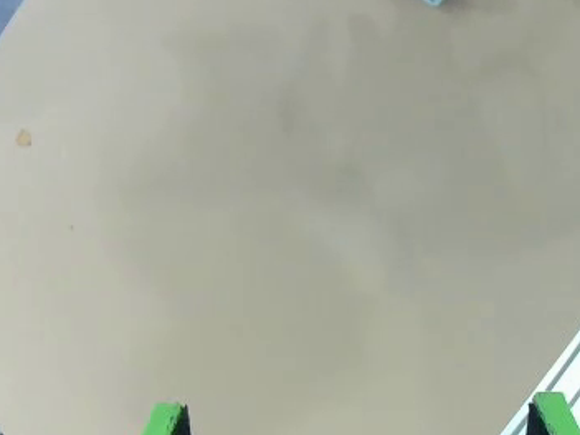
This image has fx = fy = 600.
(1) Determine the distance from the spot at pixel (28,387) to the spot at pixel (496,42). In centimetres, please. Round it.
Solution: 52
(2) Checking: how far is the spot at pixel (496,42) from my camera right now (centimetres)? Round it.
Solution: 45
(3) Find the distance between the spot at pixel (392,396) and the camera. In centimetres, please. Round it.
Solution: 45
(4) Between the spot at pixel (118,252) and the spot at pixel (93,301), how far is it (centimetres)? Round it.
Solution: 5
